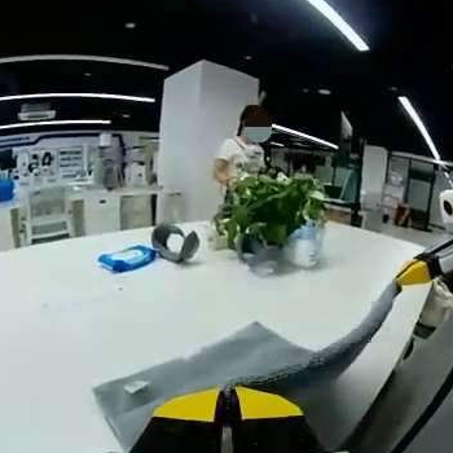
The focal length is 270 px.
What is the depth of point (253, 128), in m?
1.768
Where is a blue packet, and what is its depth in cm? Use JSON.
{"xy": [136, 256], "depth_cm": 81.1}
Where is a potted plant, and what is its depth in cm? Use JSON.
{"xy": [265, 207], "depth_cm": 86.9}
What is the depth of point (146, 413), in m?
0.305
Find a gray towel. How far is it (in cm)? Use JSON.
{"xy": [254, 357], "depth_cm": 44.4}
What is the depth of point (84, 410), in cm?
28.7
